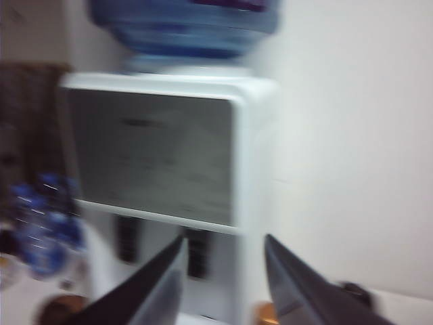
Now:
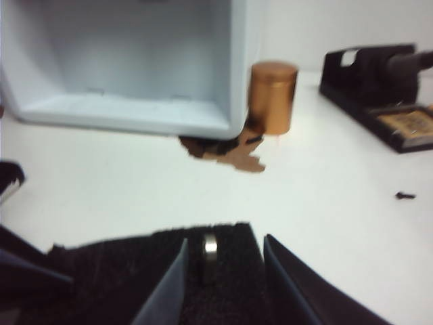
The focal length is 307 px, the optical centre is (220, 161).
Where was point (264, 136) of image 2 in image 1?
out of view
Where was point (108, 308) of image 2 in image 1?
on the gripper
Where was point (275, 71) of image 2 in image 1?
[265, 314]
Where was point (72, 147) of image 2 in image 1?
out of view
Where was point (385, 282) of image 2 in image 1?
out of view
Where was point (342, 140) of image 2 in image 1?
out of view
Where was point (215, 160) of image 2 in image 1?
out of view
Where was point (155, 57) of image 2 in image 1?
[190, 288]
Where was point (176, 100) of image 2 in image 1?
[201, 314]
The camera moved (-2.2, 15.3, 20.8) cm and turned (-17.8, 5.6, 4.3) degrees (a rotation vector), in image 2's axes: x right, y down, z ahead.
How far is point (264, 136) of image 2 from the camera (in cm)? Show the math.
Same point in image 1: out of view, so can't triangulate
Depth by eye ≈ 31.4 cm
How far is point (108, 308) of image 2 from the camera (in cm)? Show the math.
Same point in image 1: it moves with the camera, so can't triangulate
Depth by eye ≈ 6.2 cm
